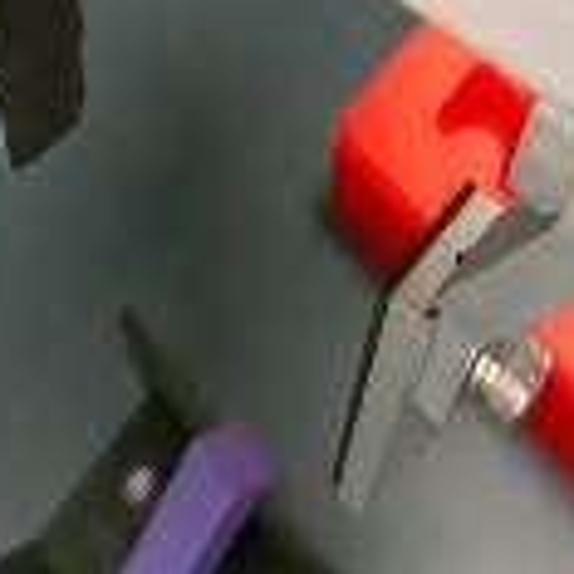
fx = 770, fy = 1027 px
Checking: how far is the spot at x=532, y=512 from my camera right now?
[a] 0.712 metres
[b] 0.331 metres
b
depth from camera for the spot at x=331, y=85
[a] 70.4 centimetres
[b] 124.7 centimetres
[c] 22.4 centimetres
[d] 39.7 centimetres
d
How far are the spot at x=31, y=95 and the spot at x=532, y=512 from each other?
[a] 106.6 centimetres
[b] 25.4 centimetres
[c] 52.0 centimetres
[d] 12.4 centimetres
b
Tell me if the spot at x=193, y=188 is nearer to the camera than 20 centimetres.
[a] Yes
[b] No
b
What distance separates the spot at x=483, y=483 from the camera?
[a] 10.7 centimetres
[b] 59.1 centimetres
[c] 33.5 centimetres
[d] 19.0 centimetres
c
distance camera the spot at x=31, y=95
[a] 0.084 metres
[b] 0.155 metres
b
